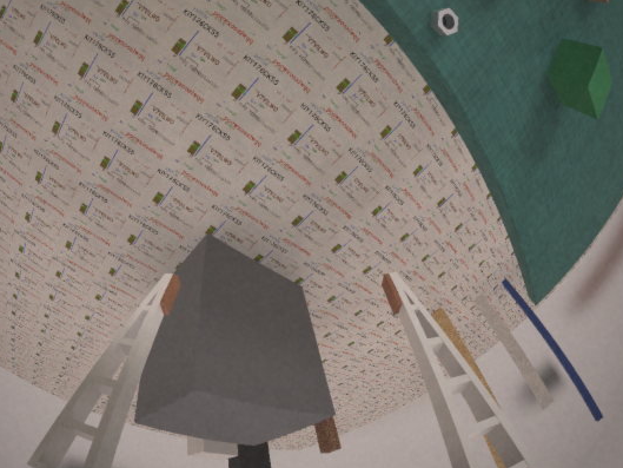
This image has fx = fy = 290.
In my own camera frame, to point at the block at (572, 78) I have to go up.
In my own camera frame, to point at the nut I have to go up.
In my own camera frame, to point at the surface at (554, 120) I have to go up.
